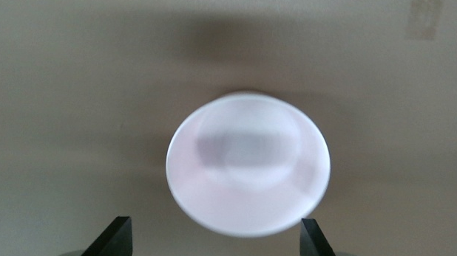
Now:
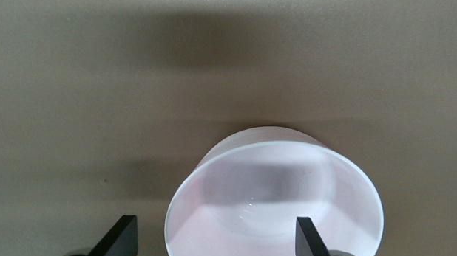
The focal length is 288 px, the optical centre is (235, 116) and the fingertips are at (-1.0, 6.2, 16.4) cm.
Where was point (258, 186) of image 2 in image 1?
[240, 147]
